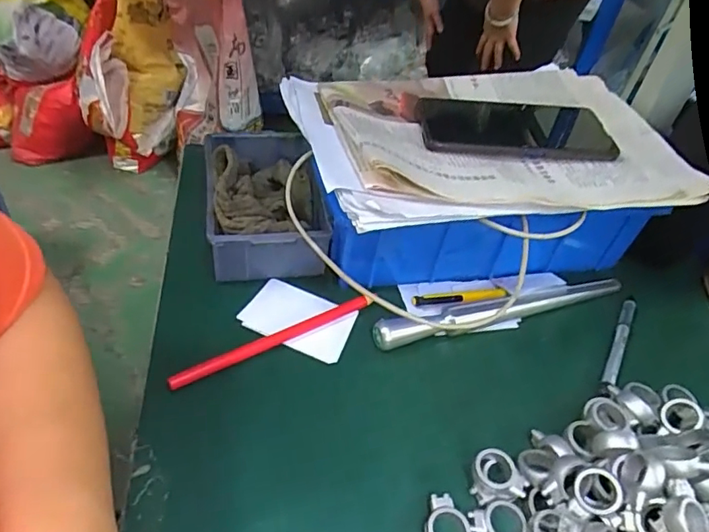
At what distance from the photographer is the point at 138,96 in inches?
72.35

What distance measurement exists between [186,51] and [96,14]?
40.0 cm

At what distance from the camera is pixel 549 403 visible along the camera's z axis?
15.18 inches

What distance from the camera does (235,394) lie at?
1.178ft

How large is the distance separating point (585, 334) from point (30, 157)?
6.574 ft

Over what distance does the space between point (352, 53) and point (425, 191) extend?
65.33 inches

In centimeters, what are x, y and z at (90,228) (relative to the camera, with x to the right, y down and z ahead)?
(-81.0, -11.7, 161.7)

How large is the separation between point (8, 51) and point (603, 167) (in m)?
2.238

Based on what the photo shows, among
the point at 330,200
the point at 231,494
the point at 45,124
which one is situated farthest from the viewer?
the point at 45,124

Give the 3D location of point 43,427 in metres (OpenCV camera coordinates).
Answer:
(-0.141, 0.073, 0.238)

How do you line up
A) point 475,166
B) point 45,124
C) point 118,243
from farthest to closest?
point 45,124 > point 118,243 > point 475,166

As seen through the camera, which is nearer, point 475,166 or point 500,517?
point 500,517

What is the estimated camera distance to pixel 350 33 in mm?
1818

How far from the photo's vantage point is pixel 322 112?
45.2 cm

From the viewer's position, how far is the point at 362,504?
12.52 inches

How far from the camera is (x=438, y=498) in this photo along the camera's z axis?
31.9cm

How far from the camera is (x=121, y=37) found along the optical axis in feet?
6.471

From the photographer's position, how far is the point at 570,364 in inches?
16.16

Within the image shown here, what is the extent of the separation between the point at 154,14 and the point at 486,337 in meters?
1.858

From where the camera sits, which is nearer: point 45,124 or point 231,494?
point 231,494

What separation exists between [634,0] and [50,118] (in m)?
2.028

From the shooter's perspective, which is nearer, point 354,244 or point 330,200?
point 330,200

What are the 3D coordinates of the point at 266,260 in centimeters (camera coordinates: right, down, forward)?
(-7.0, -0.4, 41.5)
